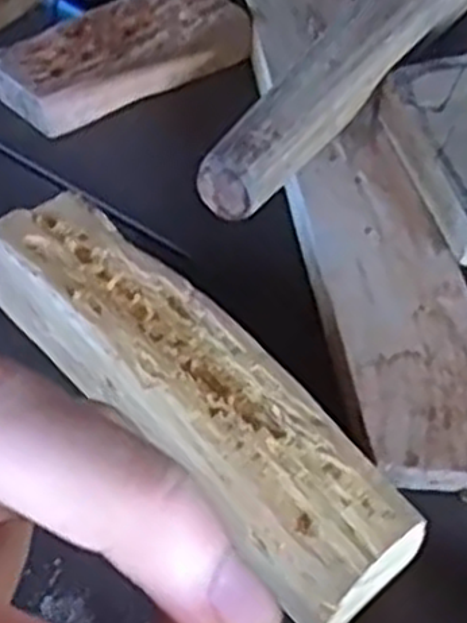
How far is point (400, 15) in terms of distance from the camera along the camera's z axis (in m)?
0.469

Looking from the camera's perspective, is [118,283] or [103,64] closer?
[118,283]

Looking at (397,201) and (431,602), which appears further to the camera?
(397,201)

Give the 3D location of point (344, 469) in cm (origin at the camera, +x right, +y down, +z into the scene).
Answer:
(3.8, 5.5, 32.5)

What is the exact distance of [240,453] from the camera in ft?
1.071

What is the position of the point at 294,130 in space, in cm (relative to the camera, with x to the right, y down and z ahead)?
(2.5, -7.4, 40.4)

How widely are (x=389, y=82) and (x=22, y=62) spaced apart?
0.187 meters

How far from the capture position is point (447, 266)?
41.5 cm

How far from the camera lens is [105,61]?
1.669 feet

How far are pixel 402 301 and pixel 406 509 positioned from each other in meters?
0.107

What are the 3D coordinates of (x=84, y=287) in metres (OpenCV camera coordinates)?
(-0.058, -0.009, 0.368)

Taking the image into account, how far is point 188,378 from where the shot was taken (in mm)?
346

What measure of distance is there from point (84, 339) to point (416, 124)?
0.182 m

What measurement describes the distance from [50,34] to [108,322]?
22.0 cm

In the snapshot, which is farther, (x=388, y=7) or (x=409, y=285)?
(x=388, y=7)

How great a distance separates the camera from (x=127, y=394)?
13.67 inches

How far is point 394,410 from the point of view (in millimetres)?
361

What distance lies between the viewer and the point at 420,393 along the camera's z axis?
1.204ft

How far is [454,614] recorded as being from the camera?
32.8 centimetres

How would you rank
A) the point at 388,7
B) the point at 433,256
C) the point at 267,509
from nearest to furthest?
the point at 267,509 → the point at 433,256 → the point at 388,7

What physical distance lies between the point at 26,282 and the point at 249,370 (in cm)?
9.8

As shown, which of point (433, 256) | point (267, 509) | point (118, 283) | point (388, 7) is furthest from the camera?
point (388, 7)

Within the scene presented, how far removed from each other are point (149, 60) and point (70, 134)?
0.186 feet
